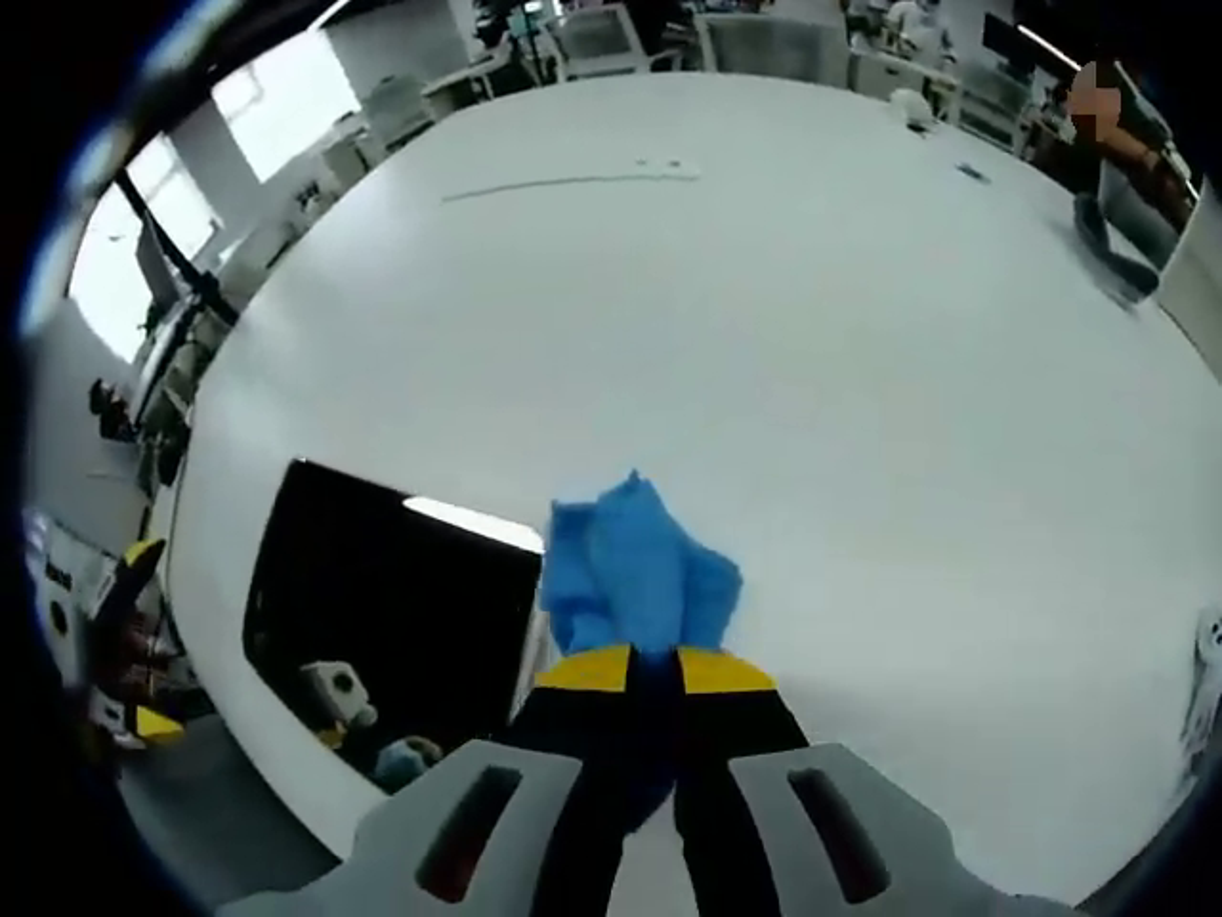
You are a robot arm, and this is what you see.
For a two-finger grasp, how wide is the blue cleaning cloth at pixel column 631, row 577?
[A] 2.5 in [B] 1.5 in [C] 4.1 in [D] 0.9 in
A
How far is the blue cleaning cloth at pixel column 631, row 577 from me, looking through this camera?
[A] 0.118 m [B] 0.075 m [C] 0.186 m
A
